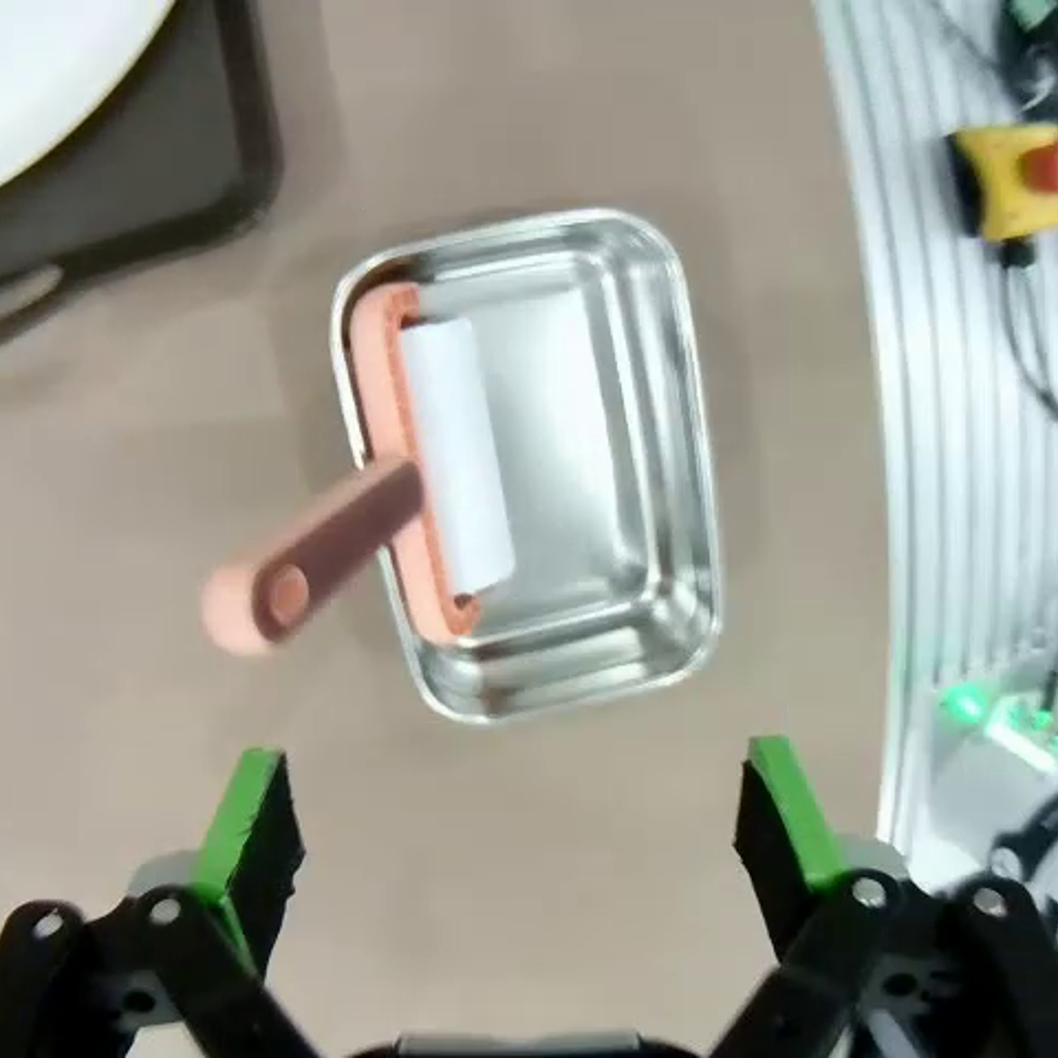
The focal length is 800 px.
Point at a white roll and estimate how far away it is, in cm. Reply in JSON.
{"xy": [459, 468], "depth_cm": 29.3}
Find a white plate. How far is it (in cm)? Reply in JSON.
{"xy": [1, 82], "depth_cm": 24.3}
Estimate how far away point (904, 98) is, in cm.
45.4
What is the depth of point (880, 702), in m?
0.407
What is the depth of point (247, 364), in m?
0.311
